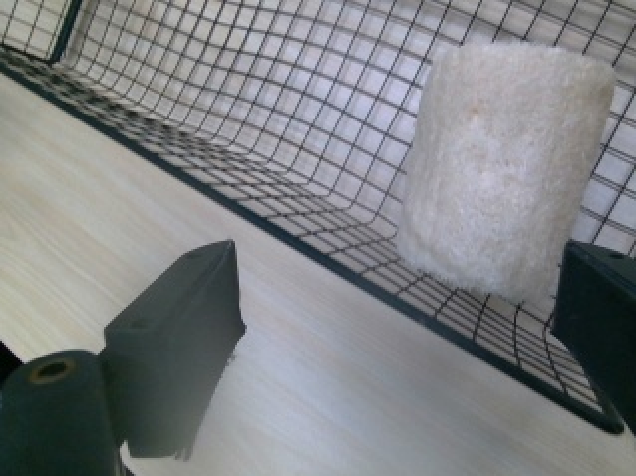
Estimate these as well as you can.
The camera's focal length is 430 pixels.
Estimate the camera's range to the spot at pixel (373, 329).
21.0 cm

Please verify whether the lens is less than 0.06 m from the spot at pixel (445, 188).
no

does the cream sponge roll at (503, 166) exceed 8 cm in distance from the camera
yes

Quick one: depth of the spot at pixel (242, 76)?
24.8 cm

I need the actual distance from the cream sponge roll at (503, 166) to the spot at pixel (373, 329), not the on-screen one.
10.9 cm

